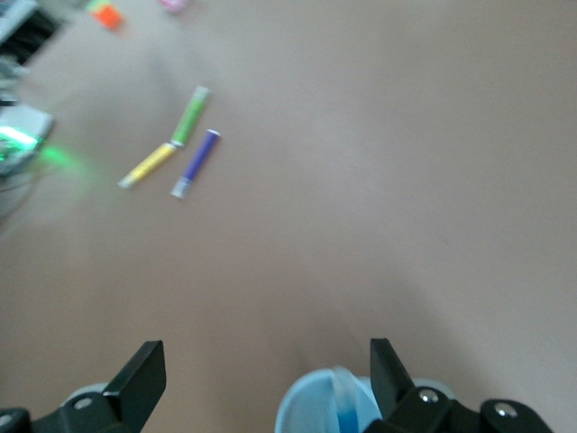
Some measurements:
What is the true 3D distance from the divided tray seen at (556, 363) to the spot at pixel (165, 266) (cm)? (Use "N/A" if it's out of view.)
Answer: N/A
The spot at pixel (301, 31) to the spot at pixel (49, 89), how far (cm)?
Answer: 101.8 centimetres.
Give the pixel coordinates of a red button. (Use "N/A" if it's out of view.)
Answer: N/A
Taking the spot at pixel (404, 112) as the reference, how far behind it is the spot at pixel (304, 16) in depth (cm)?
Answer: 19.6 centimetres.
